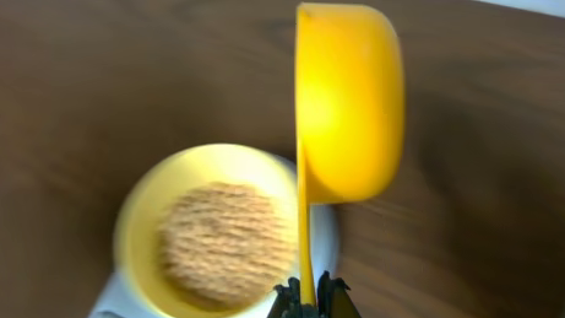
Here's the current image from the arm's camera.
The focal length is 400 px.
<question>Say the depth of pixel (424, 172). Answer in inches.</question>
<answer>Approximately 13.6 in.</answer>
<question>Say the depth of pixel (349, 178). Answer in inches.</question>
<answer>Approximately 4.1 in.</answer>
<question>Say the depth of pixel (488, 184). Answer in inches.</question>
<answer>Approximately 13.1 in.</answer>
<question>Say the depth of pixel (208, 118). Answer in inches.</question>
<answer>Approximately 15.6 in.</answer>
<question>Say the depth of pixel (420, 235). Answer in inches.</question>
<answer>Approximately 12.6 in.</answer>
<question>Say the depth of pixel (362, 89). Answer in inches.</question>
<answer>Approximately 4.0 in.</answer>
